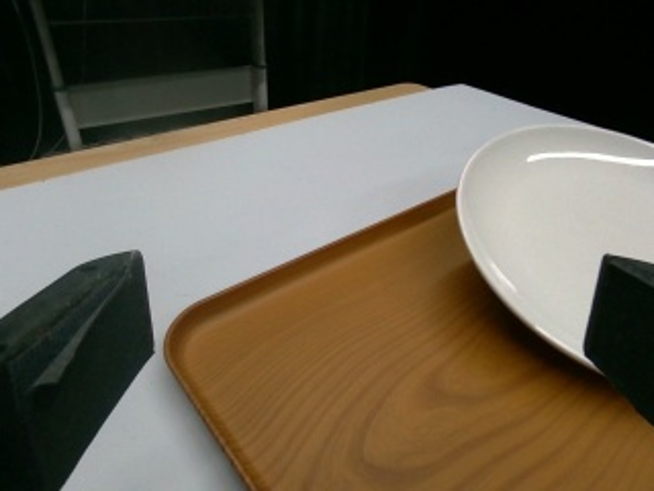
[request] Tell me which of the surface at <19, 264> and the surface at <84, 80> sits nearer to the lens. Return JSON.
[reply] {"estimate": "surface at <19, 264>"}
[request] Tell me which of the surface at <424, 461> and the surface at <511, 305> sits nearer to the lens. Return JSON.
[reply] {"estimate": "surface at <424, 461>"}
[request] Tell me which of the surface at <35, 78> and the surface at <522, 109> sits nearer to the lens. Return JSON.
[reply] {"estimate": "surface at <522, 109>"}
